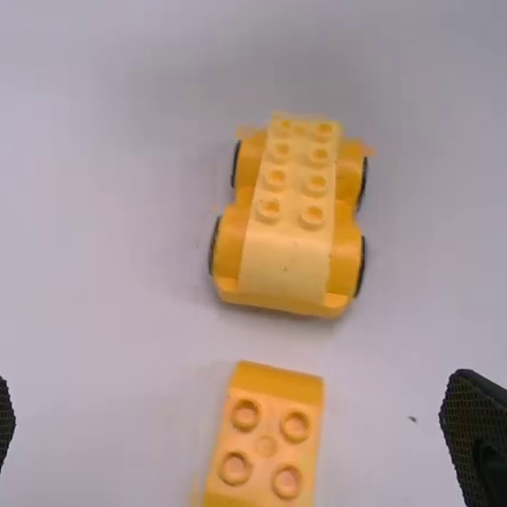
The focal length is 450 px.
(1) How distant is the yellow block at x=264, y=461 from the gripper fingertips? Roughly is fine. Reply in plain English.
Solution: It measures 6cm.
